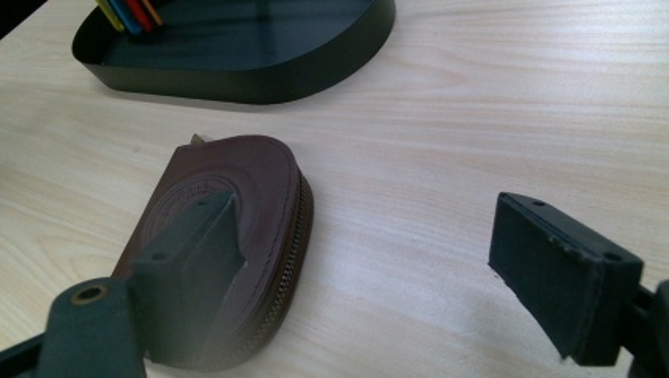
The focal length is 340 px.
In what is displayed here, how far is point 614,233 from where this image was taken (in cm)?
13.0

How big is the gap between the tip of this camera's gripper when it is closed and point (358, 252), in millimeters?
47

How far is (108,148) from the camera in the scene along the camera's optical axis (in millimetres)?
253

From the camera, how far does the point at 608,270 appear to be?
0.063m

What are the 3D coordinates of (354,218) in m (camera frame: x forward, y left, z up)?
(0.164, -0.010, -0.014)

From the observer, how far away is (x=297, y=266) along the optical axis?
0.152m

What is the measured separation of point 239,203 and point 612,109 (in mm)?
176

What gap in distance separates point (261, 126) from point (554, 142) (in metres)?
0.160

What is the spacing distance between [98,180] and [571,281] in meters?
0.271

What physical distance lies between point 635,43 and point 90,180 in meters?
0.336

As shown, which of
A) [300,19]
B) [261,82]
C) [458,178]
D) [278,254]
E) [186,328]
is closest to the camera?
[186,328]

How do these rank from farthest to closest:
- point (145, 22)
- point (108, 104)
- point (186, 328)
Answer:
1. point (145, 22)
2. point (108, 104)
3. point (186, 328)

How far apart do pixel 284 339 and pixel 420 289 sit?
0.198 ft

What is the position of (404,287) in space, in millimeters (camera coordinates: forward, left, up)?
(141, -30, -40)

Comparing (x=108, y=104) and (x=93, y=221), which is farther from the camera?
(x=108, y=104)

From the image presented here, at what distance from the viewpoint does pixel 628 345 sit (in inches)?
2.57

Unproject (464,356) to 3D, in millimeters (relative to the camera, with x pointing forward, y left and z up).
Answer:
(123, -47, -60)

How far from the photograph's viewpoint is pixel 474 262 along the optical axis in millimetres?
139

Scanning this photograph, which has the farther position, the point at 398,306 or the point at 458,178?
the point at 458,178

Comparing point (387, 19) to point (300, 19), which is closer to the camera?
point (387, 19)

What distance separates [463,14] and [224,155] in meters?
0.174

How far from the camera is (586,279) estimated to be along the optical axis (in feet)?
0.213

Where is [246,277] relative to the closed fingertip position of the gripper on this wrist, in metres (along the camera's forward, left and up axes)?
(0.020, 0.042, -0.026)

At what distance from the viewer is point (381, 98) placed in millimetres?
201

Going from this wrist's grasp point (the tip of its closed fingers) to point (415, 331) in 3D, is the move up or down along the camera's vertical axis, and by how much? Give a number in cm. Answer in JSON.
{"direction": "down", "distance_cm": 4.6}

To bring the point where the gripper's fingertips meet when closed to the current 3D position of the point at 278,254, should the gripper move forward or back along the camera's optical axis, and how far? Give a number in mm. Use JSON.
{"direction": "forward", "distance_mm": 23}

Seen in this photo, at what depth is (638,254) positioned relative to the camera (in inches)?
4.88
